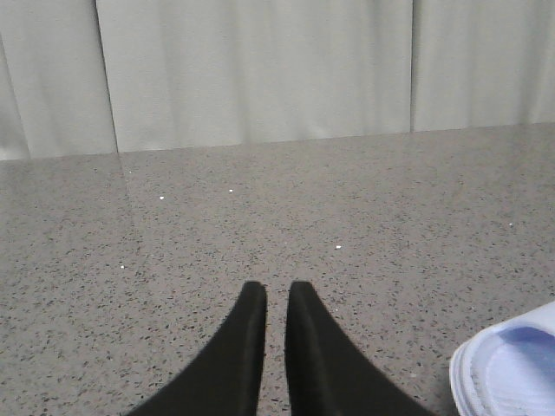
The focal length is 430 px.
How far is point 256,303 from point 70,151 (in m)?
0.601

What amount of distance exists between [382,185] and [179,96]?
1.037ft

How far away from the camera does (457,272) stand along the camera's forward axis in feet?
0.982

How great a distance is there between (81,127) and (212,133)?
180 millimetres

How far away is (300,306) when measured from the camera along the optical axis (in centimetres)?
9.7

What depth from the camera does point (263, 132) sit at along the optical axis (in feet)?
2.064

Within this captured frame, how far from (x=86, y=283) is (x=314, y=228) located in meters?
0.184

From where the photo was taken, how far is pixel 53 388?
21.8cm

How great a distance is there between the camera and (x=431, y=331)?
24.4 cm

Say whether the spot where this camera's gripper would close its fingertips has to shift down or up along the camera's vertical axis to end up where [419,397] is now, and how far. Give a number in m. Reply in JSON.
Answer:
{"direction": "down", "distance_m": 0.064}

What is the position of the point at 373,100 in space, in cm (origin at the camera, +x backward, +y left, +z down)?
(-63.1, -14.0, -13.2)

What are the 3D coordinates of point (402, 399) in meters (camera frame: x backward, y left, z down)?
(-0.066, -0.019, 0.032)

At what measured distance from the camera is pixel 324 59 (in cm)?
60.0

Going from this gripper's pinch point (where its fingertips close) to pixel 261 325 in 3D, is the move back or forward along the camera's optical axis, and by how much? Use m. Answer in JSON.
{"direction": "back", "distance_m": 0.027}

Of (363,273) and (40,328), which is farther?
(363,273)

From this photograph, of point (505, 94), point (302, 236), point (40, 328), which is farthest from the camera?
point (505, 94)

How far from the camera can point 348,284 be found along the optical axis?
291 millimetres

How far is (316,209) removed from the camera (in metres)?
0.412

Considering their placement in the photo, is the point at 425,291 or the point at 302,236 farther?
the point at 302,236

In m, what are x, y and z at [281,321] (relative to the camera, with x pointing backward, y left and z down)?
(-0.258, -0.002, 0.079)

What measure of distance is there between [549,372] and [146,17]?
0.562m

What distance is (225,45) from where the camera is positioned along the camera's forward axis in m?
0.583

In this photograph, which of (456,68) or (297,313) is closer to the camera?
(297,313)

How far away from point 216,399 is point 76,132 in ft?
2.030

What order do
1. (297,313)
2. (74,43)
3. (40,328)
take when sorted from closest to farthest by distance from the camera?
(297,313) < (40,328) < (74,43)

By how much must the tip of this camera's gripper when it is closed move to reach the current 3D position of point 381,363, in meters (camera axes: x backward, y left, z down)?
(-0.107, -0.054, 0.057)

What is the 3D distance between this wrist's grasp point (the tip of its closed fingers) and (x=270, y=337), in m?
0.139
